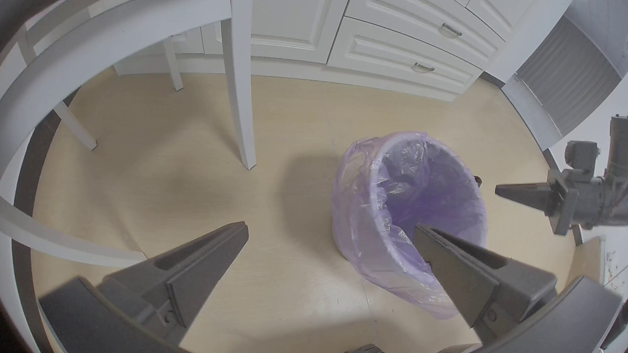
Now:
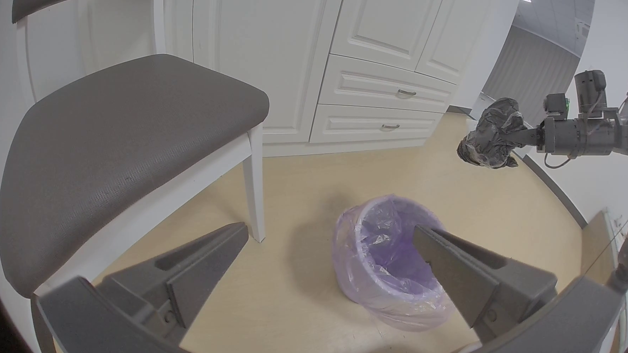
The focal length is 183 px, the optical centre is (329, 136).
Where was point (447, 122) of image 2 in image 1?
[480, 88]
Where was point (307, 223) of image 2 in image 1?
[309, 155]
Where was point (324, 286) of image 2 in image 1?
[315, 233]
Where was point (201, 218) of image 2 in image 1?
[187, 135]
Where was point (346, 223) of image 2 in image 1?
[359, 156]
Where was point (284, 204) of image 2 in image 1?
[285, 130]
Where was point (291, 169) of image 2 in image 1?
[301, 93]
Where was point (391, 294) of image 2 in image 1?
[407, 273]
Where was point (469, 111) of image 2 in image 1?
[502, 86]
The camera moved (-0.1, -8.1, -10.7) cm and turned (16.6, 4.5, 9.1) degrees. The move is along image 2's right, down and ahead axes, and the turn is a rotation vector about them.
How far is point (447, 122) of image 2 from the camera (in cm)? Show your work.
Same point in image 1: (480, 88)
Lens distortion: too large to triangulate
Estimated depth ≈ 166.8 cm
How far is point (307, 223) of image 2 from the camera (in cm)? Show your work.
Same point in image 1: (309, 155)
Lens distortion: small
Without the rotation = (309, 155) rotated by (-16.6, -4.5, -9.1) degrees = (300, 217)
Parallax in x = 300 − 307 = -7 px, too small to triangulate
Estimated depth ≈ 55.4 cm
